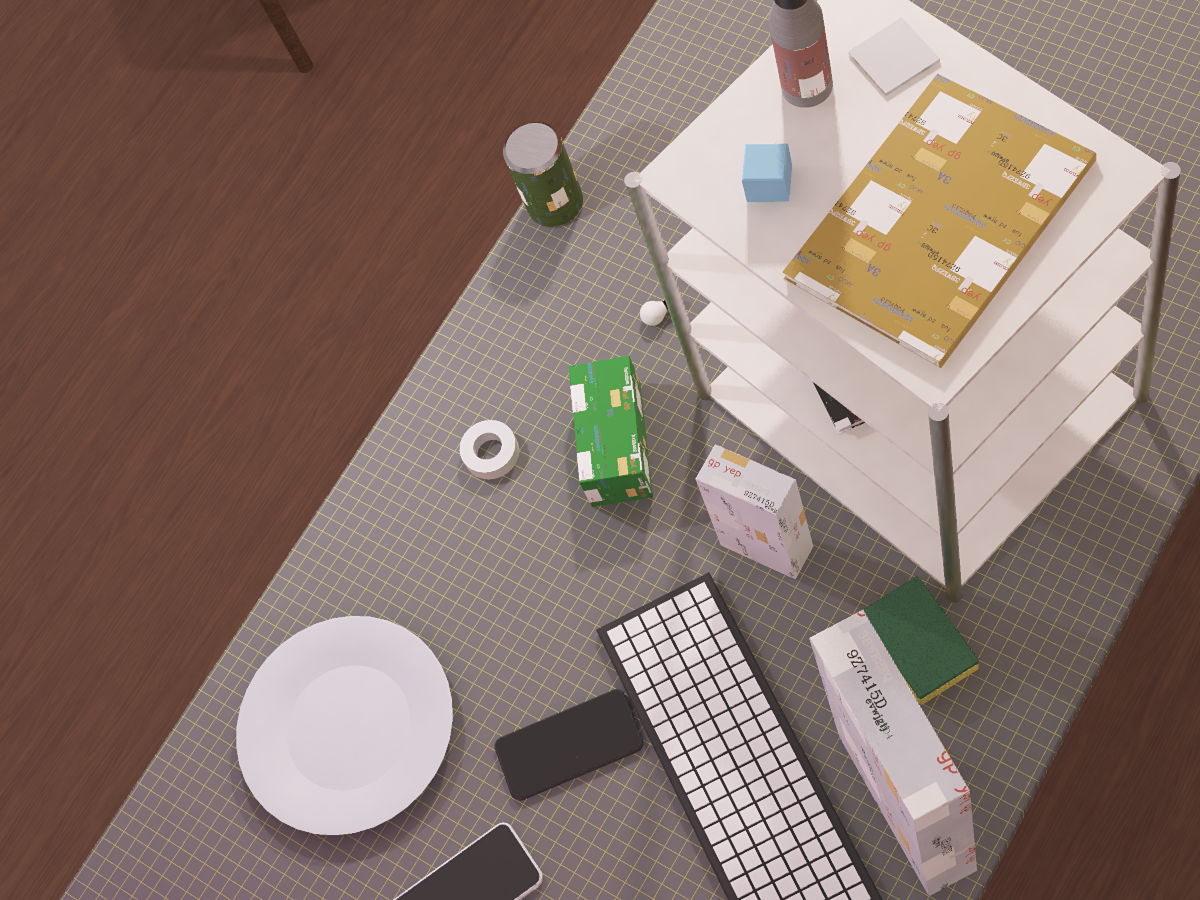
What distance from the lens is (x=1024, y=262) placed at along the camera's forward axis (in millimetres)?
1567

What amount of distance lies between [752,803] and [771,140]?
2.094 ft

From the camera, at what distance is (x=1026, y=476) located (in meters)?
1.94

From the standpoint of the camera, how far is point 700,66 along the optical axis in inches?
87.92

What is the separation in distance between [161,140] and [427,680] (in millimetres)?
1761

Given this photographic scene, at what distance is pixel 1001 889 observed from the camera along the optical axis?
2.61m

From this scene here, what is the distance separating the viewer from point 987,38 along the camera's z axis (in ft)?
7.13

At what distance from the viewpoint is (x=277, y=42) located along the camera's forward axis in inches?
136.38

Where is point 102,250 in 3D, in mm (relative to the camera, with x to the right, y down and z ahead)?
(-868, -348, 3350)

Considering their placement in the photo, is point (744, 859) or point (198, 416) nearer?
point (744, 859)

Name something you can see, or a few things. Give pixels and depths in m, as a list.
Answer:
- sponge [921,640]: 1.874 m
- bulb [653,312]: 2.083 m

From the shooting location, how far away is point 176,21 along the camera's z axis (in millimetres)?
3531

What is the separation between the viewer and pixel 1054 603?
6.199ft

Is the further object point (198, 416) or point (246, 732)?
point (198, 416)

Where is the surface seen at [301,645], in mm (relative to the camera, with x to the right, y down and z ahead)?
(-313, 205, 2013)

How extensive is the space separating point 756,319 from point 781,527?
0.21m

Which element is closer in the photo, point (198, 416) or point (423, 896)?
point (423, 896)

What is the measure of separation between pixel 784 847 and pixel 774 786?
60mm
